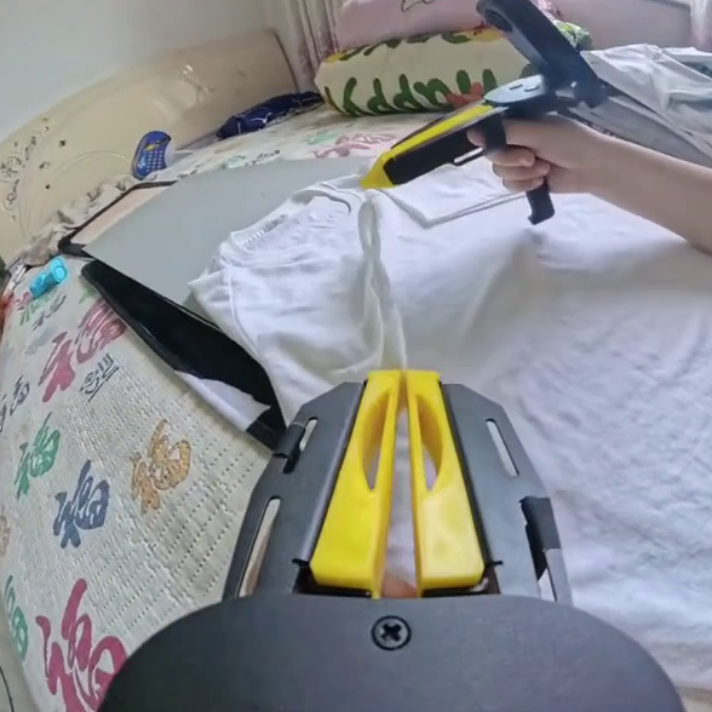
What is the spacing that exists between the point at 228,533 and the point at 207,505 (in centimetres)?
4.0

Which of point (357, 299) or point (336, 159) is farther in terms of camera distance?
point (336, 159)

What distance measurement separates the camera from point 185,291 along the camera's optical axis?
595 mm

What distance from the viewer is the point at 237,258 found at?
1.942 ft

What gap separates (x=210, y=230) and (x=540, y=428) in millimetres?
842

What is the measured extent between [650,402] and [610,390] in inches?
1.73

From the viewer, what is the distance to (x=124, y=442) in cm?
39.7

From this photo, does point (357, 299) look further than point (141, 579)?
Yes

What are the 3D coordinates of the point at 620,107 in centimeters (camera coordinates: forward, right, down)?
(61.6, 72.2, -73.0)

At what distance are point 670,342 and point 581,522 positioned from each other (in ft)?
0.799

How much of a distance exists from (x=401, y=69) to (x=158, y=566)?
2.013 m

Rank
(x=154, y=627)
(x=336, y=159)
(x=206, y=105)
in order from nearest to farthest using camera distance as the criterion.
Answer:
1. (x=154, y=627)
2. (x=336, y=159)
3. (x=206, y=105)

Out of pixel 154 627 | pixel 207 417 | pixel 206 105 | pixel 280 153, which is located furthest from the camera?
pixel 206 105

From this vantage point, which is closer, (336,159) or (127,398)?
(127,398)

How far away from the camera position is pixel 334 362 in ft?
1.207

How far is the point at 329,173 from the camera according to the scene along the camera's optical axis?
865 mm

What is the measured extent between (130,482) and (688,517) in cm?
57.8

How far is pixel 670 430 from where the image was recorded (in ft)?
0.716

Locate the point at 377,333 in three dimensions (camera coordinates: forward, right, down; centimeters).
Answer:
(38.0, 2.3, -2.5)

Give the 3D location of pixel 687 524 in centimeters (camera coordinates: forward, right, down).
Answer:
(16.4, 26.0, 13.6)

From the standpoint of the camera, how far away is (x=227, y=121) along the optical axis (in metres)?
2.381

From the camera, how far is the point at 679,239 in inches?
15.00

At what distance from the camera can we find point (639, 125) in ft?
1.959
